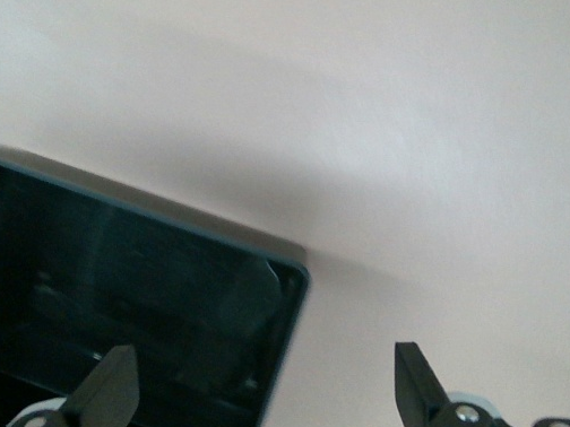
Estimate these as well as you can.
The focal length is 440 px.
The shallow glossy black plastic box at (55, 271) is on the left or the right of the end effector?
Left
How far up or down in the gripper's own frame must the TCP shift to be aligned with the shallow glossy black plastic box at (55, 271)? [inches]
Down by 2.0 inches
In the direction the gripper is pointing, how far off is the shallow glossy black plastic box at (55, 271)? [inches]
10.6 inches
